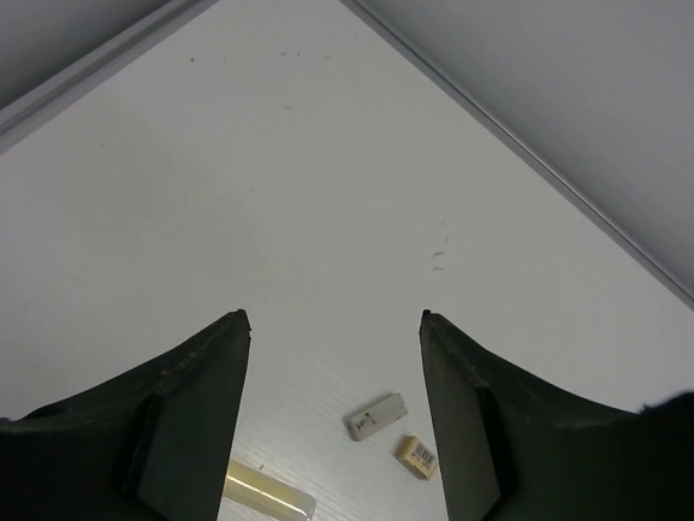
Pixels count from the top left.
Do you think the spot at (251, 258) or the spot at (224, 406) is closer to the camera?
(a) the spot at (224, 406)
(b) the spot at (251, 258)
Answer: (a)
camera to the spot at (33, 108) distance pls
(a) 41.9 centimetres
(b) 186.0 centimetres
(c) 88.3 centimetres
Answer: (a)
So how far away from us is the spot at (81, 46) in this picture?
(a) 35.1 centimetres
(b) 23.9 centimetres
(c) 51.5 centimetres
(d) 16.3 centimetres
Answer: (c)
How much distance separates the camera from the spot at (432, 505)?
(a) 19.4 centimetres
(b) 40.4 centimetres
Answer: (b)
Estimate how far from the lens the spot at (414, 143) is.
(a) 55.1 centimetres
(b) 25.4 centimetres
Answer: (a)
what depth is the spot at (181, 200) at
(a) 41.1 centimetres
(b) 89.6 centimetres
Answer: (a)
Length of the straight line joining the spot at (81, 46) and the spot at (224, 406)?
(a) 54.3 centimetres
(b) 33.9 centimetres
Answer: (a)
